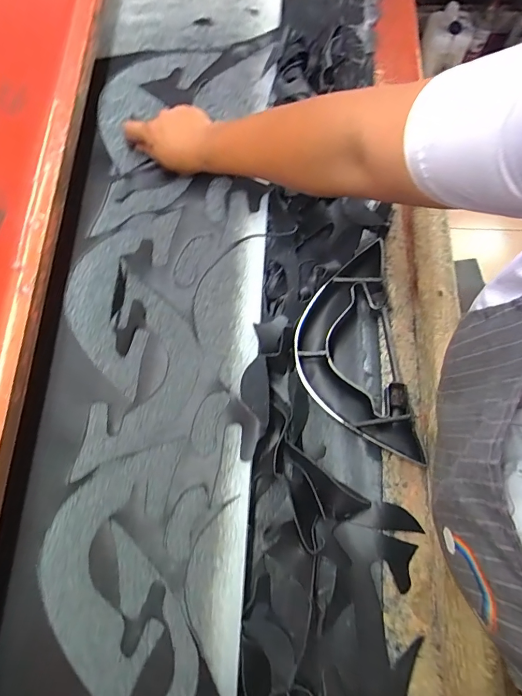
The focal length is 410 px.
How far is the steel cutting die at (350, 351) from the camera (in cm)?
47.9
